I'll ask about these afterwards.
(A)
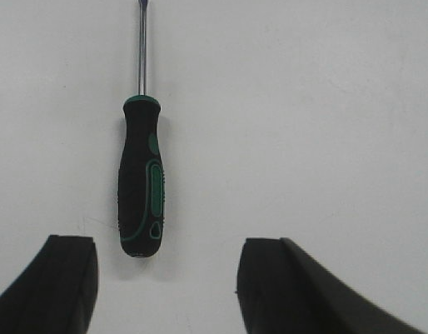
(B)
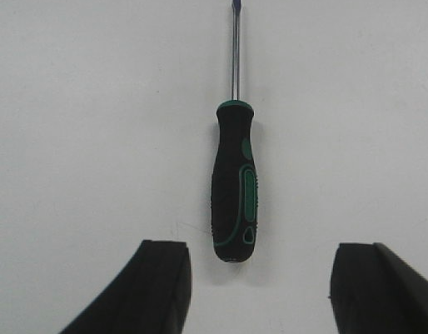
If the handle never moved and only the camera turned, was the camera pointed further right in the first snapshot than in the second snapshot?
yes
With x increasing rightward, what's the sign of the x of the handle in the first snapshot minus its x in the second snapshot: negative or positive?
negative
